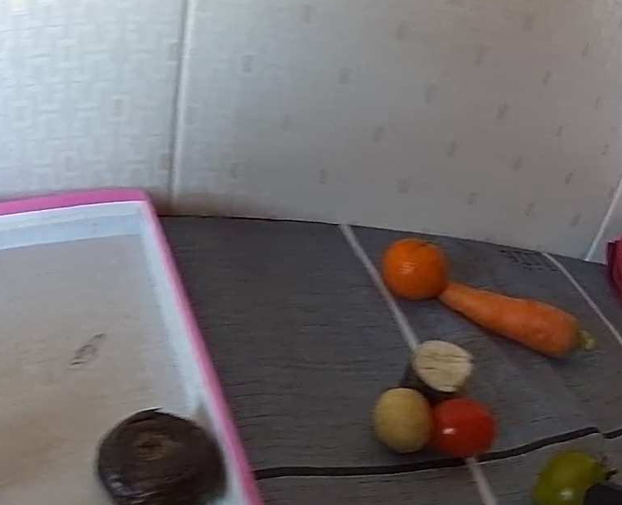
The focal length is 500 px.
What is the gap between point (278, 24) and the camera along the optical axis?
0.289 meters

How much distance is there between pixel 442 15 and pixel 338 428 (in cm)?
26.9

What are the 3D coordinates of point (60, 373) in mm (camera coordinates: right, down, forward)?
(-111, 50, 198)

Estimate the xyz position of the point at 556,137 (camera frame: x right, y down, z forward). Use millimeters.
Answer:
(201, -104, 374)

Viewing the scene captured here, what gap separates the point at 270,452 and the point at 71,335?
11.3 centimetres

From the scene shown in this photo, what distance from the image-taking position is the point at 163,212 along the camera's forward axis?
1.105ft

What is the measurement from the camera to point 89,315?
23.5 cm

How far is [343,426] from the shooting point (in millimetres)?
208

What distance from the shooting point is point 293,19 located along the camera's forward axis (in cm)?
28.9

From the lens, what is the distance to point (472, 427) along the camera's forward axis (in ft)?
0.649

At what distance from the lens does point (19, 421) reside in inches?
6.73

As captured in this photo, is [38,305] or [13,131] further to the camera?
[13,131]

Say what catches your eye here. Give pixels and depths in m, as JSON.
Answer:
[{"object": "tray", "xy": [149, 350], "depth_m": 0.222}]

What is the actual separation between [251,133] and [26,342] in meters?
0.190

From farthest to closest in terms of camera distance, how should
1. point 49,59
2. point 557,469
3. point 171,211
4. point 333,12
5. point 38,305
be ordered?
point 171,211 → point 333,12 → point 49,59 → point 38,305 → point 557,469

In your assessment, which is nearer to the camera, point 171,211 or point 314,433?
point 314,433

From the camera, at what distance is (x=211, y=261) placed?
0.296 meters

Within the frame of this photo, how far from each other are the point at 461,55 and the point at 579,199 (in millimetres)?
184
